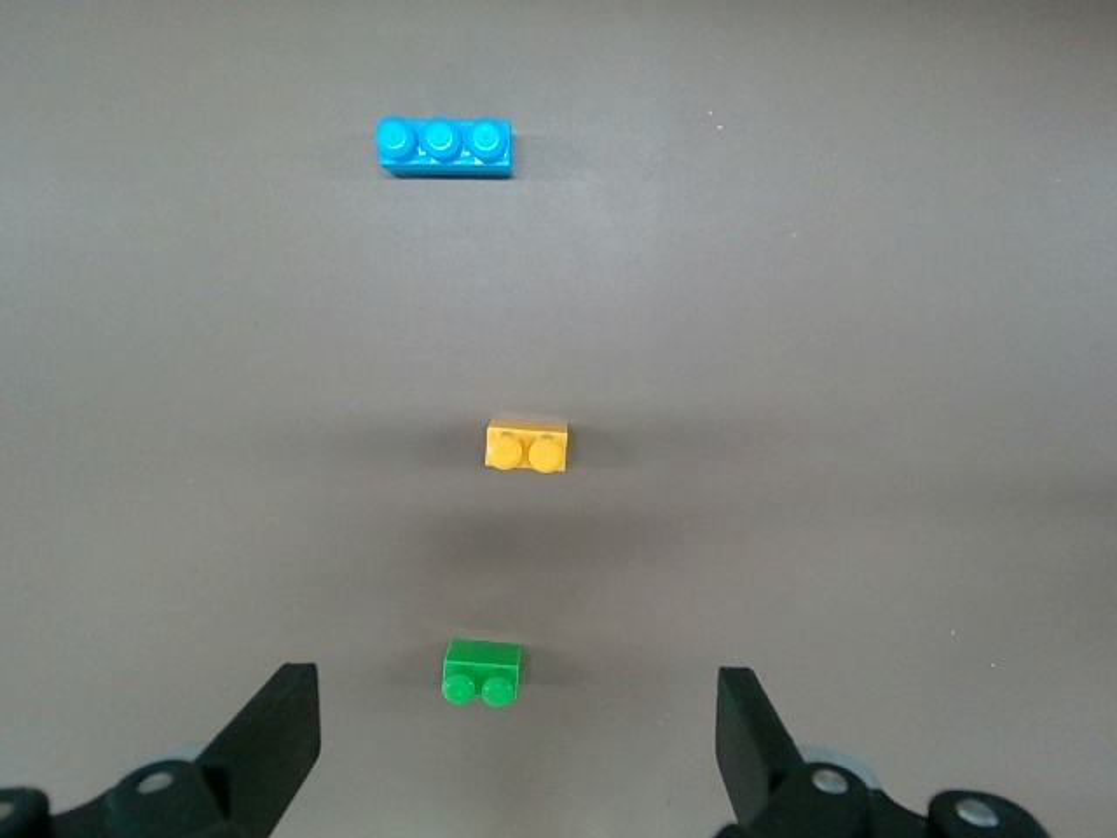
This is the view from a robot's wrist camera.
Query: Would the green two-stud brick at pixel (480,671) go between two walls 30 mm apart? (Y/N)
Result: N
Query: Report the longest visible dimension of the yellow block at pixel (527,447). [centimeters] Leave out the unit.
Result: 6.3
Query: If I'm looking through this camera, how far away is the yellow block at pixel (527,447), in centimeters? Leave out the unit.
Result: 52.3
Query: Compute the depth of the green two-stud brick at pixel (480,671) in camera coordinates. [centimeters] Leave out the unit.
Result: 56.3
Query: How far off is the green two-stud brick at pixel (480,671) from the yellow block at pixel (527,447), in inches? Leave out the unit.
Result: 7.7
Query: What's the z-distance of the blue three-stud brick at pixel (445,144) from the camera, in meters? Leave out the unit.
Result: 0.475
